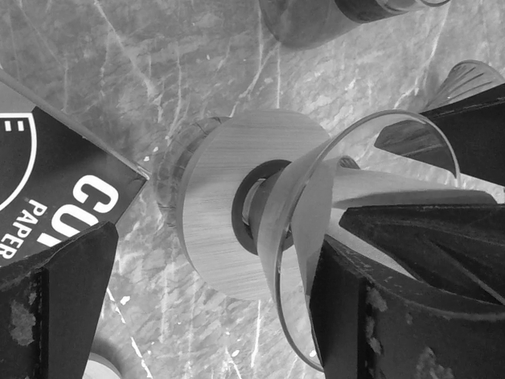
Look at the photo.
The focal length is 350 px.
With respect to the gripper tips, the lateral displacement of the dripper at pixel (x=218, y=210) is 0.2 inches to the right.
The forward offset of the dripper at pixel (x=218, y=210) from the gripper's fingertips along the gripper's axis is 1.3 inches.
